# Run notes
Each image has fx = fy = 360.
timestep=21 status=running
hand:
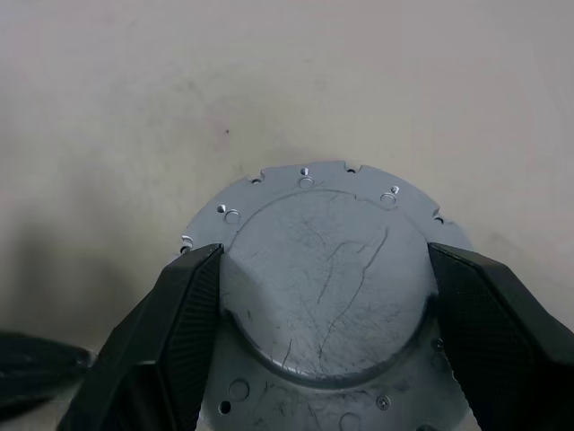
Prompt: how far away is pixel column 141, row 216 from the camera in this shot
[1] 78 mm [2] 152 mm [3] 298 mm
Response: 2

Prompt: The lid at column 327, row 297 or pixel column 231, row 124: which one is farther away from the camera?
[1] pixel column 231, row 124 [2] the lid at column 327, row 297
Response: 1

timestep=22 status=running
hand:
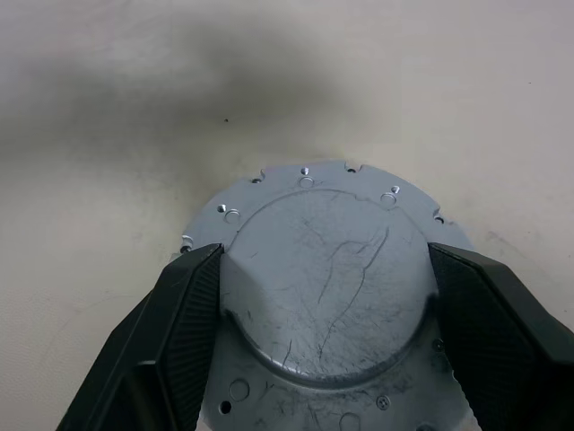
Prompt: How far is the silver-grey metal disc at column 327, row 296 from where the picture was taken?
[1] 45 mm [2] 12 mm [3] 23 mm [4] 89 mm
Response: 4

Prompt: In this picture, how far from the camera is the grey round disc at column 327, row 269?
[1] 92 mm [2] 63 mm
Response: 1

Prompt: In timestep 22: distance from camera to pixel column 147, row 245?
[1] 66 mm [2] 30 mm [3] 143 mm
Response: 3

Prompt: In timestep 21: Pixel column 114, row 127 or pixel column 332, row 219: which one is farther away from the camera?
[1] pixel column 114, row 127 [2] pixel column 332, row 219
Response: 1

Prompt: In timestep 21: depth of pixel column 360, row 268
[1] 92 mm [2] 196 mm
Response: 1

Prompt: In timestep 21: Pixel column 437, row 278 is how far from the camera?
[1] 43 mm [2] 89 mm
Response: 2

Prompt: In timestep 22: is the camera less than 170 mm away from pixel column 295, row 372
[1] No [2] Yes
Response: 2

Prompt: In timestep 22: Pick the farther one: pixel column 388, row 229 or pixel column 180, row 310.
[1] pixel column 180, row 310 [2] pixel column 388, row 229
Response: 2

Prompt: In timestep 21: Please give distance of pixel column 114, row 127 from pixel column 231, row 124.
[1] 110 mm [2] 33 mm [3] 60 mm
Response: 3

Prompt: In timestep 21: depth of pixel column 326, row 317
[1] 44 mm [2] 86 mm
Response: 2

